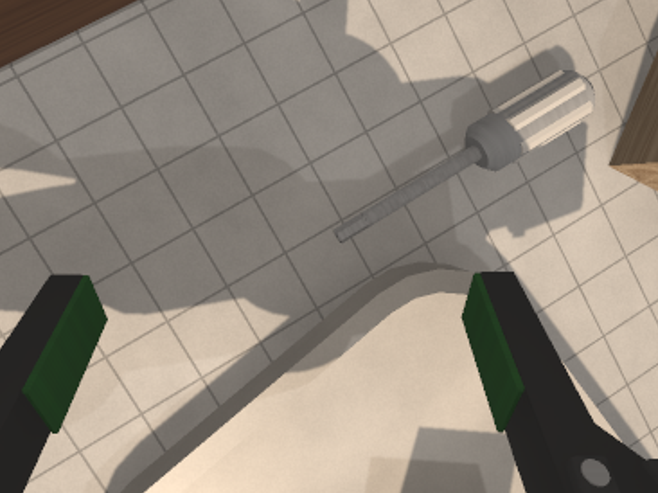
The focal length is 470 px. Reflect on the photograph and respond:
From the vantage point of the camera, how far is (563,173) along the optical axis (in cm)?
16.7

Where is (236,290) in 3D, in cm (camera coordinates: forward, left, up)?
(15.0, 3.0, -1.4)

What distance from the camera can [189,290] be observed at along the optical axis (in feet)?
0.484

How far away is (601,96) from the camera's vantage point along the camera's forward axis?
0.167 meters

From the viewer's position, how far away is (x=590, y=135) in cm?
16.8

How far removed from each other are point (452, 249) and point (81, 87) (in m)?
0.129

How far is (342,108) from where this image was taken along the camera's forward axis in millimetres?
150

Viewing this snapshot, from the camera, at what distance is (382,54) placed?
5.91 inches

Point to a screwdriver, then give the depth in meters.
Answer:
(497, 139), 0.142 meters

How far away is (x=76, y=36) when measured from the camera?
0.132m

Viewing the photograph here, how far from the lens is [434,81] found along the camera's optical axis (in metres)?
0.155

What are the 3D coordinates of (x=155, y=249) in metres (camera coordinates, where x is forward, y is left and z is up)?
(0.144, 0.054, -0.001)
